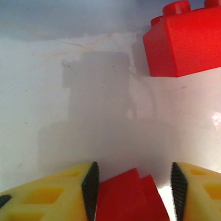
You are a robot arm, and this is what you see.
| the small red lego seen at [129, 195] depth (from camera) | 7.6 centimeters |
